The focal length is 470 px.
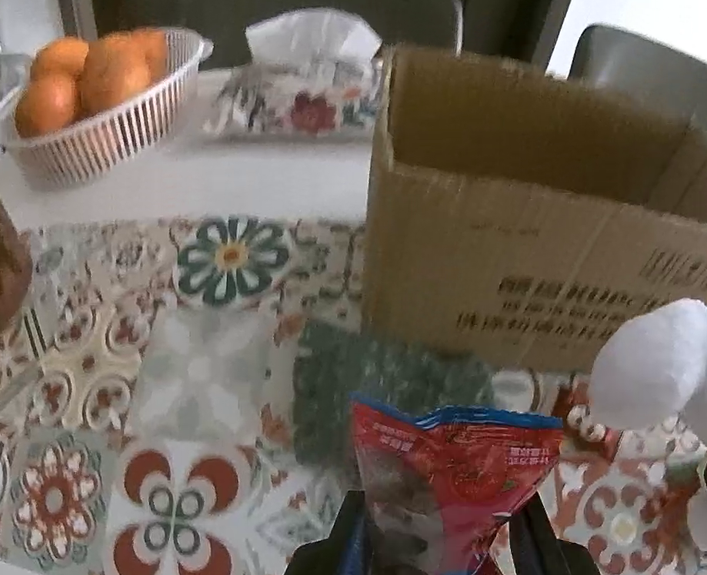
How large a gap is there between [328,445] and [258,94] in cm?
34.2

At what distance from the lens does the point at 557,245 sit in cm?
20.5

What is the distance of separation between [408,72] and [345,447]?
23.5 centimetres

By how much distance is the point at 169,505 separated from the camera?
24.3 centimetres

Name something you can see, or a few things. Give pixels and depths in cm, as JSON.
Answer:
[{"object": "floral tissue box", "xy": [299, 91], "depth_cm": 42.9}, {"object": "patterned runner", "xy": [100, 402], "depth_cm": 28.5}, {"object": "open cardboard box", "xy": [547, 224], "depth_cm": 19.7}, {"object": "red snack packet", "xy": [453, 477], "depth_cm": 9.4}]

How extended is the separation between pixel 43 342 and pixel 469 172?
353mm

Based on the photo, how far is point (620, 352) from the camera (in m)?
0.112

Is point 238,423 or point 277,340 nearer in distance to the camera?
point 238,423

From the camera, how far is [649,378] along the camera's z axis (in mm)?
104

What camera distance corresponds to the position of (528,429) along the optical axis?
0.093 m

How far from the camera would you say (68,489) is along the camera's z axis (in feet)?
0.807

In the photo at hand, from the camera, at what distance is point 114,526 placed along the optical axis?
234mm

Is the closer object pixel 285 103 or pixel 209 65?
pixel 285 103

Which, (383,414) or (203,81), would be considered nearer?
(383,414)

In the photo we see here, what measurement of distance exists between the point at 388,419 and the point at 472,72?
0.256 metres

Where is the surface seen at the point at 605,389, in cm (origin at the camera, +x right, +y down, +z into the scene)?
(6.7, 2.6, 11.2)

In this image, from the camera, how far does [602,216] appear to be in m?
0.188

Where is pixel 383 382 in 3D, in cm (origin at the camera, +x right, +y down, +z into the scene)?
(1.7, 5.3, 26.1)
